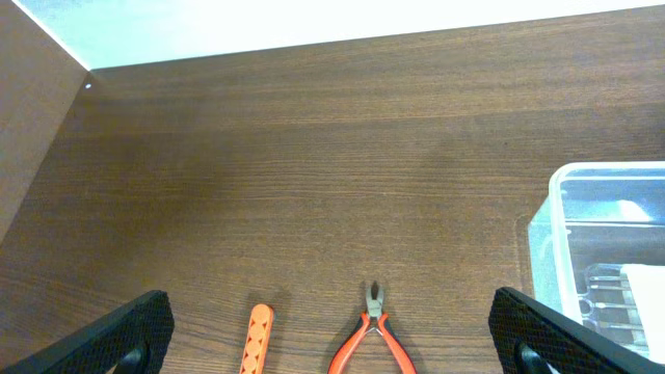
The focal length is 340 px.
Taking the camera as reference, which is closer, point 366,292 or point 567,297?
point 567,297

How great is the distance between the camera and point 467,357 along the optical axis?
11.53 inches

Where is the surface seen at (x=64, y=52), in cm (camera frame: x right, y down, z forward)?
(-44.1, -22.2, 54.7)

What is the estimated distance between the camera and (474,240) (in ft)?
1.099

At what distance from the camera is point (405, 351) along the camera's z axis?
299mm

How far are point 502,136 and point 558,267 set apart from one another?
0.193m

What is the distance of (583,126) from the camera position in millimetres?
362

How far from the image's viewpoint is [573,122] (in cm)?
36.7

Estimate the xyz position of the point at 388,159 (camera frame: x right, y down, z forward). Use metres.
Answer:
(0.063, -0.033, 0.394)

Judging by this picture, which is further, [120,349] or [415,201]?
[415,201]

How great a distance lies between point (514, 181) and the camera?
35.2cm

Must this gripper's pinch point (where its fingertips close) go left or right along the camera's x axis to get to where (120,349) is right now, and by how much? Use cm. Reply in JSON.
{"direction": "left", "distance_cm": 4.6}

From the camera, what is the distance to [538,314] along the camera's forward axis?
0.075 meters

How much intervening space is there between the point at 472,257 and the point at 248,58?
1.391ft

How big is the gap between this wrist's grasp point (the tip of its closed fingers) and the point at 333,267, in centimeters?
26.1

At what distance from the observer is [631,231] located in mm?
308

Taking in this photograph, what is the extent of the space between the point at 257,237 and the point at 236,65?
286 millimetres

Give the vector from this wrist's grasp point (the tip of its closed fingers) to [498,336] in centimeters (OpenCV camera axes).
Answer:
(4.6, 0.7, -0.3)

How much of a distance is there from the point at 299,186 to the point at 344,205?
0.061m

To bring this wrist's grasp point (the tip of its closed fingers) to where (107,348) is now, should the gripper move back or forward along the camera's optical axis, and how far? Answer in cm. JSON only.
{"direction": "back", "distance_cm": 2.6}

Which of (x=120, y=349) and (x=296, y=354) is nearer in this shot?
(x=120, y=349)

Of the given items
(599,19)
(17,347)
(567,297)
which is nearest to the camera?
(567,297)

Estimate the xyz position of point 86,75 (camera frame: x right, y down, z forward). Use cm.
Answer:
(-43.6, -19.8, 58.9)

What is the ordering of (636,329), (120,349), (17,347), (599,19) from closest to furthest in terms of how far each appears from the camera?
(120,349) → (636,329) → (17,347) → (599,19)

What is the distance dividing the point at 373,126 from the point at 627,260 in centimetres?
28.3

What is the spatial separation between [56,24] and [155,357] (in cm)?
63.8

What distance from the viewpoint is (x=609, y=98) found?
1.215ft
